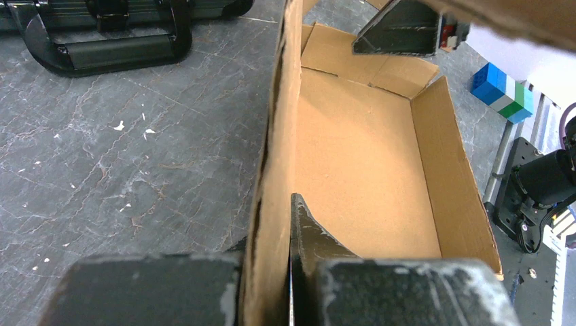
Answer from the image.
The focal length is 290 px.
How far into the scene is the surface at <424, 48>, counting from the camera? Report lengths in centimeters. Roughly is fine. Somewhere near 27 centimeters.
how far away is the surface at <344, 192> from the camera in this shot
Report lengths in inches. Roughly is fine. I'd estimate 12 inches.
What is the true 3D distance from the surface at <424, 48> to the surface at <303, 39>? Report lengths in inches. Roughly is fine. My estimate is 5 inches.
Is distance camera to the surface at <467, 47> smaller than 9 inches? No
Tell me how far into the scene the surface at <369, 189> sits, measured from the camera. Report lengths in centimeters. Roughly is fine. Roughly 32 centimeters from the viewpoint.
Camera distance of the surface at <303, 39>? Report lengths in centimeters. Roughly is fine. The depth is 35 centimeters.
